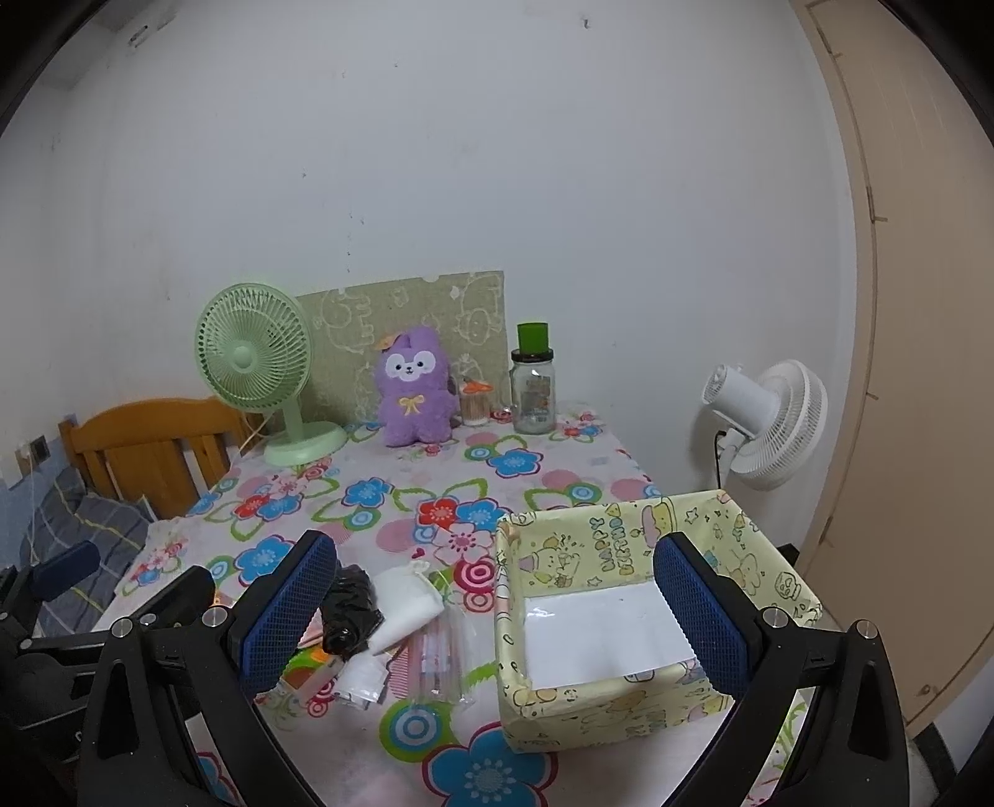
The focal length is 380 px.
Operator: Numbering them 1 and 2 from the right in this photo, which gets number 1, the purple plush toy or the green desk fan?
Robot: the purple plush toy
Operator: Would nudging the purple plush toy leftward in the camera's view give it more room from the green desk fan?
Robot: no
